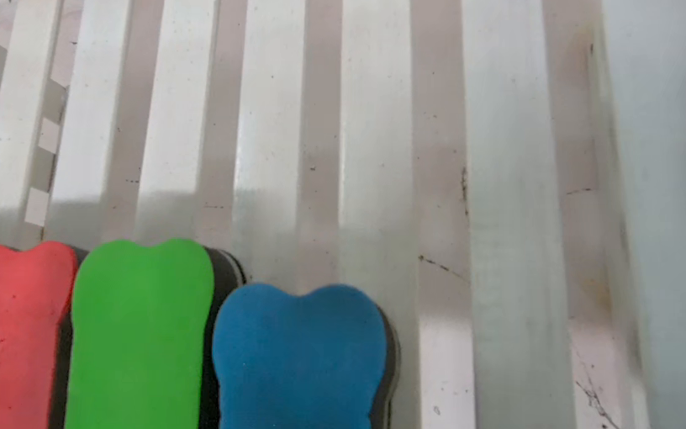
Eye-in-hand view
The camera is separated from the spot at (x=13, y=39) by 0.184 meters.
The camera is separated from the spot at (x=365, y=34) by 0.153 meters.
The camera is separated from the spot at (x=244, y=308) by 0.125 meters.
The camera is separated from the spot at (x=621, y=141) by 0.134 meters.
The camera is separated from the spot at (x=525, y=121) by 0.139 meters.
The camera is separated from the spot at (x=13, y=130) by 0.175 meters.
